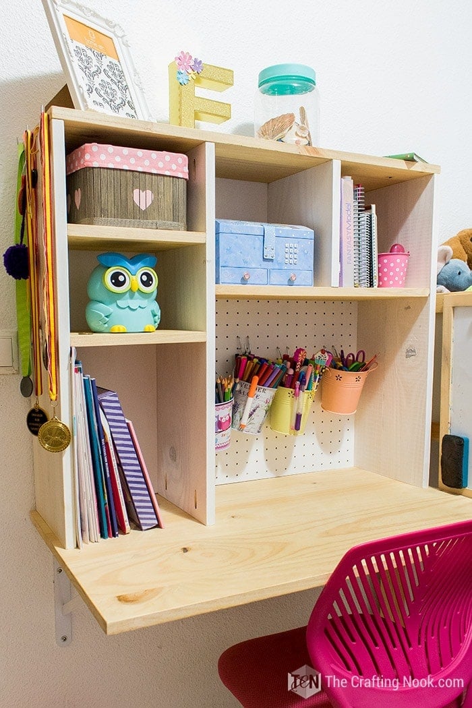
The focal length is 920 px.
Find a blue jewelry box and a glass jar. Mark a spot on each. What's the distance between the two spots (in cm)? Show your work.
Blue jewelry box: at (263, 253), depth: about 169.6 cm
Glass jar: at (287, 104), depth: about 178.6 cm
Difference across the image: about 30.3 cm
Depth difference = 178.6 - 169.6 = 9.0 cm
Straight-line distance = sqrt(difference across the image^2 + depth difference^2) = sqrt(30.3^2 + 9.0^2) = 31.6 cm
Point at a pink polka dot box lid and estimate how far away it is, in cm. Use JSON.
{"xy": [127, 159], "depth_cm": 152.6}
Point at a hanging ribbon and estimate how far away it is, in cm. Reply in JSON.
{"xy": [54, 425], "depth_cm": 149.6}
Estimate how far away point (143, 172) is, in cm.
154.3
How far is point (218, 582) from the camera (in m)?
1.42
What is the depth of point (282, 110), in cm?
179.0
